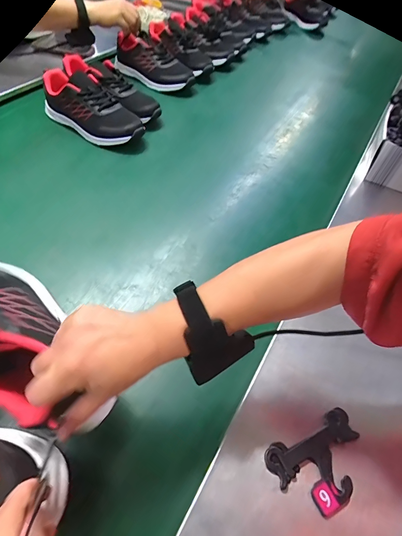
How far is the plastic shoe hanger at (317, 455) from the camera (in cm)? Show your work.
Opposite edges: (279, 484), (359, 435)
Actual size across the line of sight ~ 9.9 cm
Size in pixels = sqrt((359 - 279)**2 + (484 - 435)**2) = 94 px
Focal length ~ 320 px
Depth = focal length * actual size / size in pixels = 320 * 9.9 / 94 = 33.7 cm
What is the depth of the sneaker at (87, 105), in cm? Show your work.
Opposite edges: (43, 73), (143, 132)
Actual size across the line of sight ~ 25.8 cm
Size in pixels = sqrt((143 - 43)**2 + (132 - 73)**2) = 116 px
Depth = focal length * actual size / size in pixels = 320 * 25.8 / 116 = 71.2 cm
